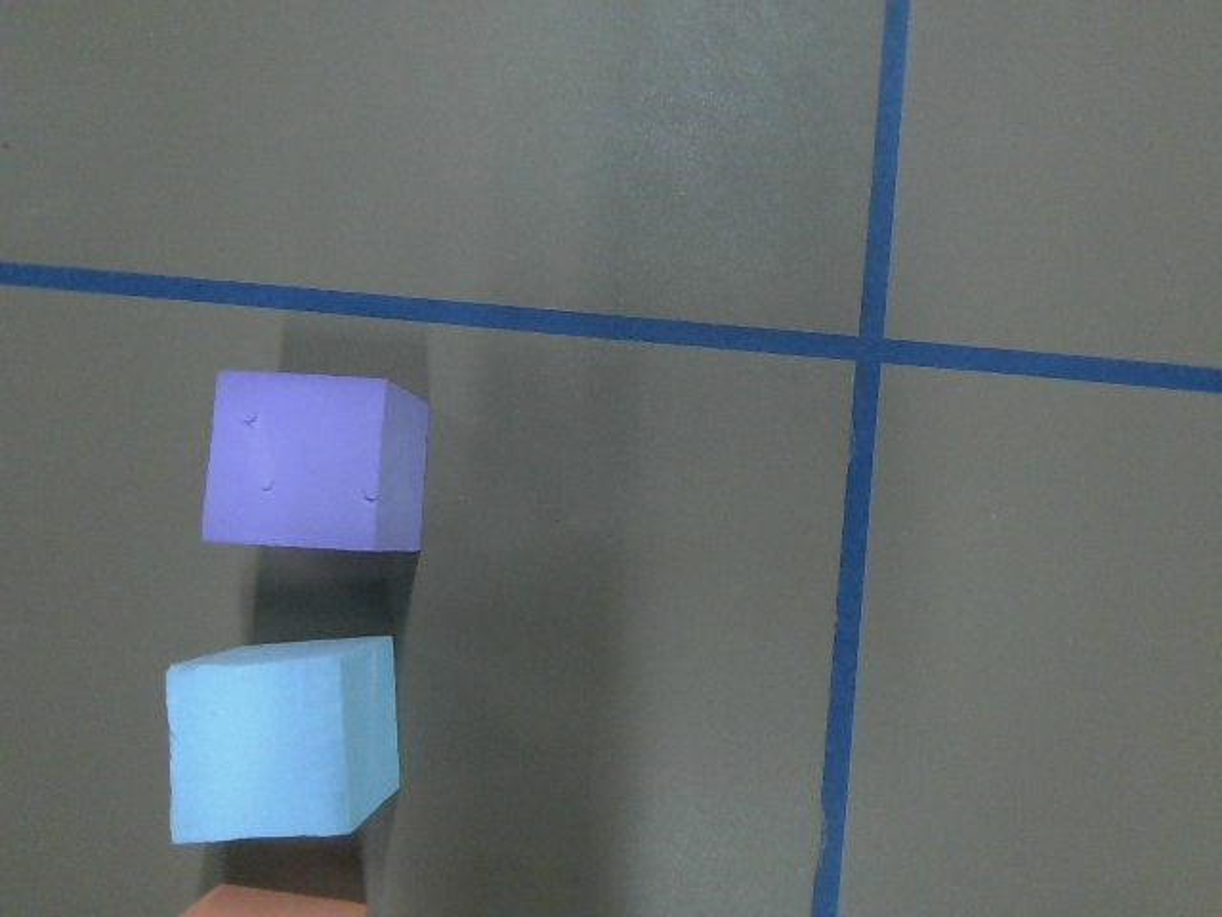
**To centre the blue block located at (277, 740) in the photo, should the camera be panned right or left?**
Left.

**If the frame stays fixed, which way must the picture move to put the blue block located at (277, 740) in the centre, left or right?**
Right.

**To get rid of the purple block located at (310, 459) with a single half-width crop, which side should I cut away, right or left?**
Left.

